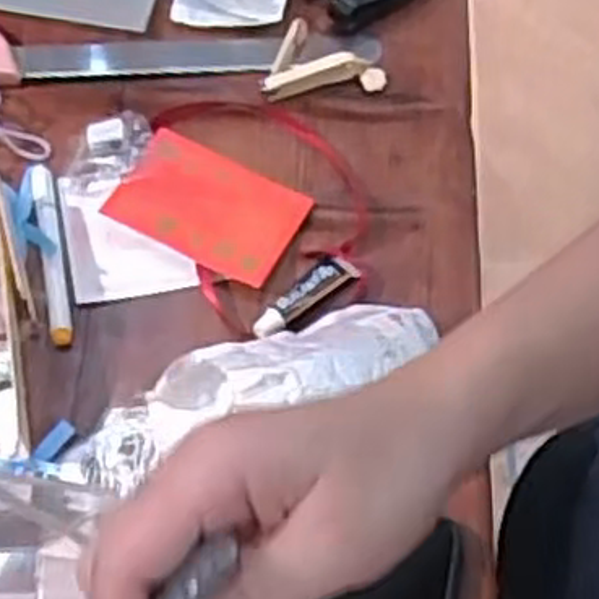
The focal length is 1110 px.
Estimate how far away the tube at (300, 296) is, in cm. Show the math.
Edges: (251, 329), (351, 262)
Physical size across the line of sight ≈ 7.3 cm
Apparent size = √((351 - 251)² + (329 - 262)²) = 120 px
Distance = focal length × physical size / apparent size = 1110 × 7.3 / 120 = 67.5 cm
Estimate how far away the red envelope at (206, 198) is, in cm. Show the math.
Edges: (133, 168), (289, 245)
Physical size across the line of sight ≈ 11.2 cm
Apparent size = √((289 - 133)² + (245 - 168)²) = 174 px
Distance = focal length × physical size / apparent size = 1110 × 11.2 / 174 = 71.4 cm
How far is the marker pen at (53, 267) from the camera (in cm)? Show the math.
Edges: (42, 164), (65, 348)
Physical size across the line of sight ≈ 11.4 cm
Apparent size = √((65 - 42)² + (348 - 164)²) = 185 px
Distance = focal length × physical size / apparent size = 1110 × 11.4 / 185 = 68.4 cm
